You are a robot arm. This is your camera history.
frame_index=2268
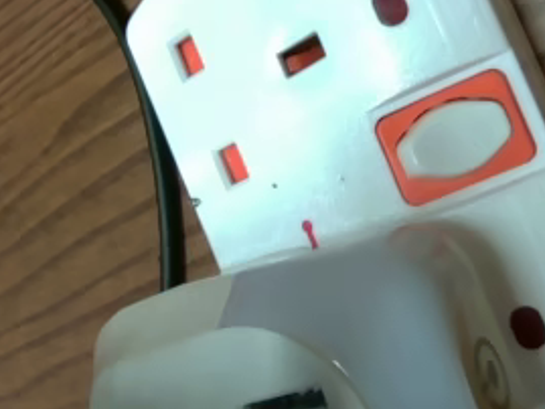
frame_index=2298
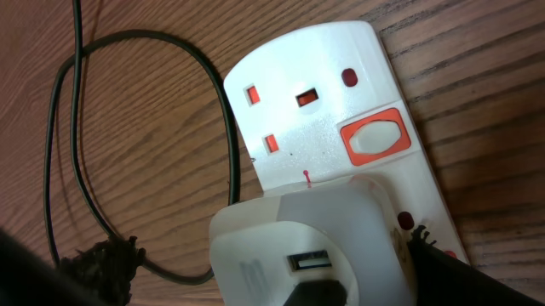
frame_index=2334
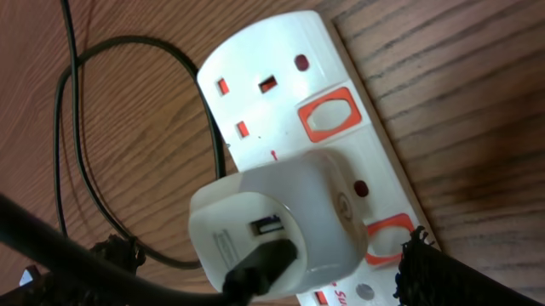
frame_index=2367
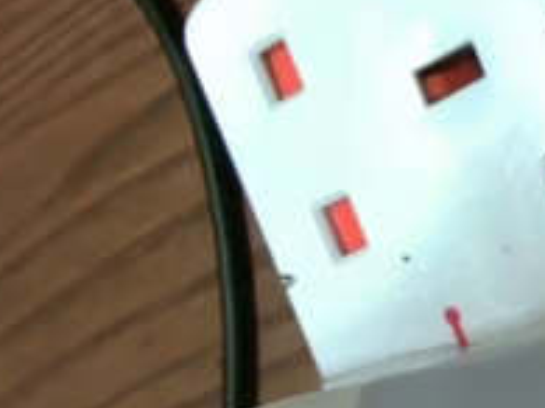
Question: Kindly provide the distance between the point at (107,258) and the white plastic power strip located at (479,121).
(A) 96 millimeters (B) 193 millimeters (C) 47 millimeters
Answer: (A)

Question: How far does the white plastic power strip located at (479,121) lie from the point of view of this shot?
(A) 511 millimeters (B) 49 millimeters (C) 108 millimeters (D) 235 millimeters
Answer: (C)

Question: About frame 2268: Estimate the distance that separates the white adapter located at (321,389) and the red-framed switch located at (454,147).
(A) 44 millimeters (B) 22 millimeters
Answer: (A)

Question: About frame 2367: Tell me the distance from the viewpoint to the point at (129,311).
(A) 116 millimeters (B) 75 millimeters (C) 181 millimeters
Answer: (C)

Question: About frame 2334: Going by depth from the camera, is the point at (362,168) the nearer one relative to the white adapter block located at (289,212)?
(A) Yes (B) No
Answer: (B)

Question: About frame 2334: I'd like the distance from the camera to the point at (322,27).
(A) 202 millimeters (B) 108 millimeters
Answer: (B)

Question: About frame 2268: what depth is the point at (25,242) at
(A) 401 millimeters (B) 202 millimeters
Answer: (B)

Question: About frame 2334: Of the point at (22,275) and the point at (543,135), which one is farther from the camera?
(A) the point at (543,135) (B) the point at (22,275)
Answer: (B)

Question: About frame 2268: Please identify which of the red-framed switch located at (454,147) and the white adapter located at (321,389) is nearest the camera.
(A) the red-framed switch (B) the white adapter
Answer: (B)

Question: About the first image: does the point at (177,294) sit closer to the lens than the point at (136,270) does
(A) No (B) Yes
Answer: (B)

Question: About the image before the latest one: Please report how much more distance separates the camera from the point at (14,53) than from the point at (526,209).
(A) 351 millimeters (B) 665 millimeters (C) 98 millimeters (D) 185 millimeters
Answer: (D)

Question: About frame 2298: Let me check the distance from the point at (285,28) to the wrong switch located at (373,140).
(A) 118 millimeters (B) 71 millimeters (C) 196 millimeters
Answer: (B)

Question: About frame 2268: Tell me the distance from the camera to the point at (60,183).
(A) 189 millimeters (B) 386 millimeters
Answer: (A)

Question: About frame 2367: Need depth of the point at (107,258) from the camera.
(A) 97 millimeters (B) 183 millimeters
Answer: (B)

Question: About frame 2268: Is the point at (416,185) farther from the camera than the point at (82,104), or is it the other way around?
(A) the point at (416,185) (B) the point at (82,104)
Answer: (B)

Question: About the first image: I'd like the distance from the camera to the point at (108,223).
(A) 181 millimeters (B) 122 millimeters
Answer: (A)

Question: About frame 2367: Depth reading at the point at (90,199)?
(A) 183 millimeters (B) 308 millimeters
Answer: (A)

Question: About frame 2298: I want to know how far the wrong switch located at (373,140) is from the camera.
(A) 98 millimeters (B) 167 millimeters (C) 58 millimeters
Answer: (A)

